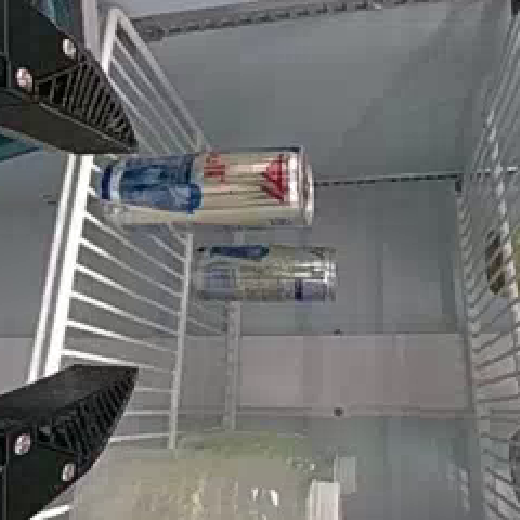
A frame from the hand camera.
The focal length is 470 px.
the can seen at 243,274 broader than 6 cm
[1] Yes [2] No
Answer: [2]
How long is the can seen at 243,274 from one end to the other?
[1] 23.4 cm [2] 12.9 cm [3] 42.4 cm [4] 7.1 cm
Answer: [2]
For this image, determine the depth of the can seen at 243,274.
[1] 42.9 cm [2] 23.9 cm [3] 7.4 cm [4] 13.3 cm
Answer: [1]
